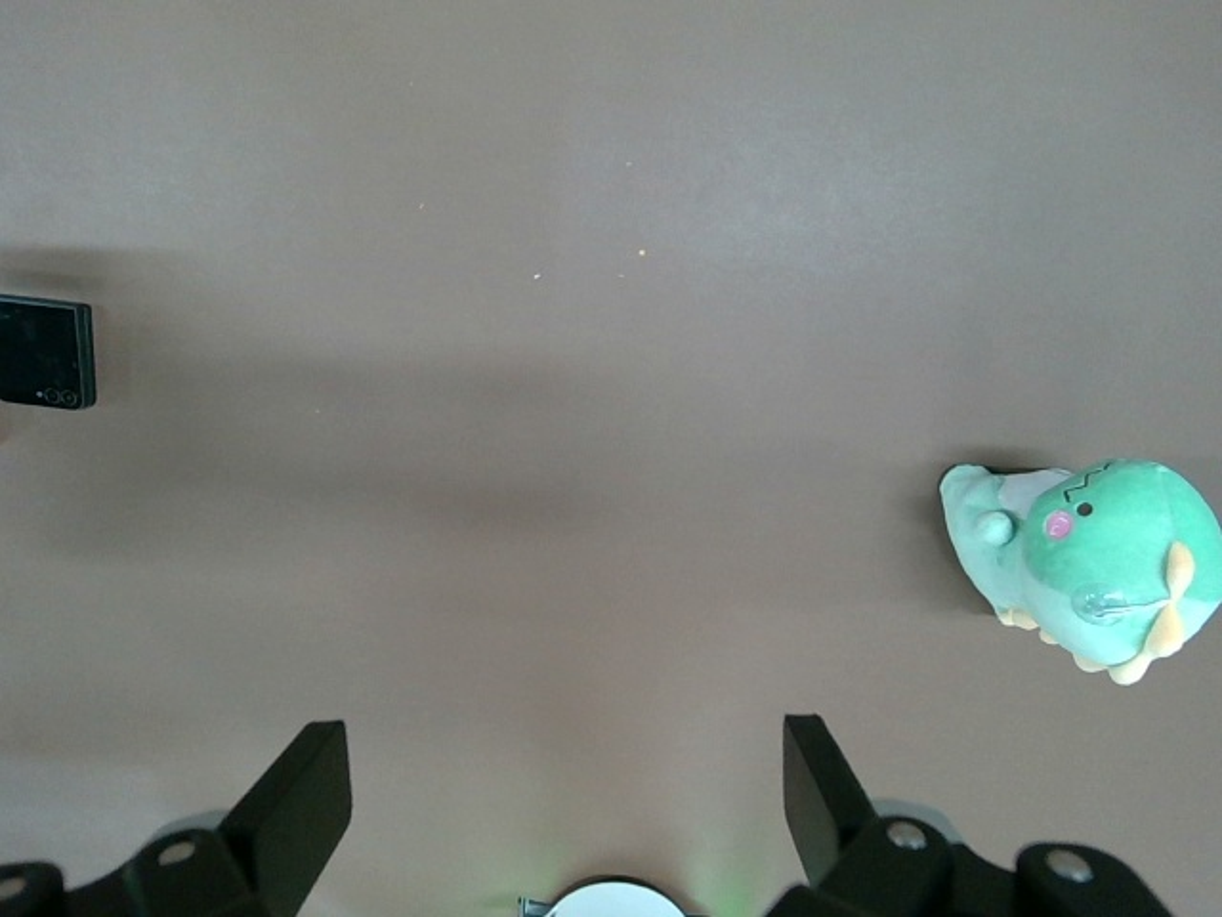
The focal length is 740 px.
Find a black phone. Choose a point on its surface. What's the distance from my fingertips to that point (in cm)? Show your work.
Where the fingertips would meet: at (567, 730), depth ≈ 16.4 cm
Black phone: at (44, 333), depth ≈ 56.4 cm
Ahead = object depth - fingertip depth = 56.4 - 16.4 = 40.0 cm
Right of the fingertips ≈ -42.9 cm
Down from the fingertips ≈ -15.9 cm
Total distance = √(ahead² + right² + down²) = √(40.0² + (-42.9)² + (-15.9)²) = 60.8 cm
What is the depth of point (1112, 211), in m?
0.520
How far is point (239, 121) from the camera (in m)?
0.533
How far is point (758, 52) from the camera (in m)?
0.506
